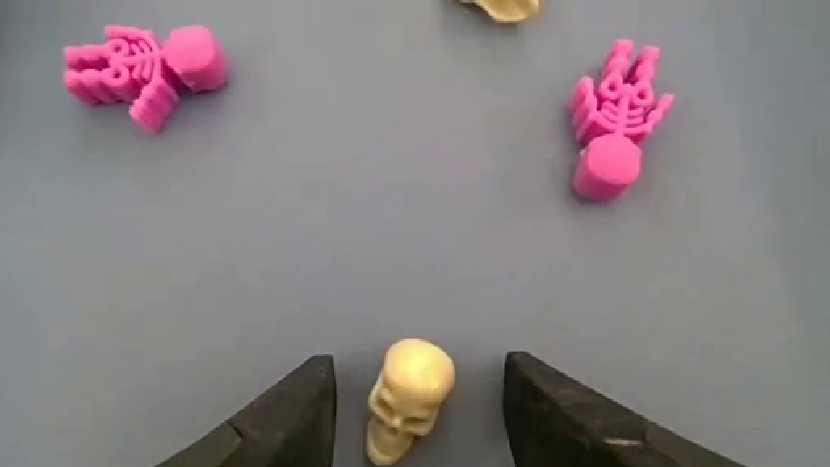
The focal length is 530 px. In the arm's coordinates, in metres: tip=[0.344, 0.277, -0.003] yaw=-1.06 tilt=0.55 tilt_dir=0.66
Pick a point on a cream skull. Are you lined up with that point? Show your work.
Cream skull: at (407, 396)
Where the gripper would land: (424, 382)
Error right in the image ≈ -0.003 m
Error up in the image ≈ -0.003 m
Image right, in the arm's axes = (cos(yaw), sin(yaw)) = (cos(-1.06), sin(-1.06)) = (0.489, -0.872)
Image up, in the arm's axes = (-sin(yaw), cos(yaw)) = (0.872, 0.489)
Move = error right × image right + error up × image up = -0.003 × (0.489, -0.872) + (-0.003) × (0.872, 0.489) = (-0.004, 0.001) m
Goal = tip + move = (0.344, 0.277) + (-0.004, 0.001) = (0.340, 0.278) m
Distance to move = √((-0.004)² + 0.001²) = 0.004 m
Lined up (within 0.02 m)? 0.004 < 0.02, so yes
